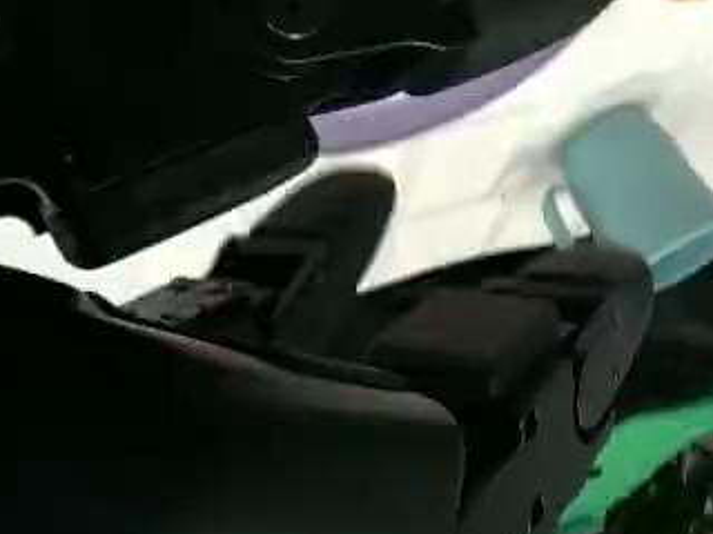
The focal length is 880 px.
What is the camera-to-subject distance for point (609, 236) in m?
0.484

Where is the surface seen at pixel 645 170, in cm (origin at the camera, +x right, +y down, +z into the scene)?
(16.3, -5.5, 47.6)

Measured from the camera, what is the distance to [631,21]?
0.417 meters

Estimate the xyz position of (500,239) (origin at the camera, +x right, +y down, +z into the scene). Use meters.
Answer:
(0.100, -0.019, 0.599)

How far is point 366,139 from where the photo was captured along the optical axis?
0.377 meters

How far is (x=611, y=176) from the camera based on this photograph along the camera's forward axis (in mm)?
483

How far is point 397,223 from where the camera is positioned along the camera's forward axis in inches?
20.29

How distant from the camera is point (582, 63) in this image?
434mm

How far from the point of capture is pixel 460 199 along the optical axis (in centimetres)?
51.8

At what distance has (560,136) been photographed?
0.498m

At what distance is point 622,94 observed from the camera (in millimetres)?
483
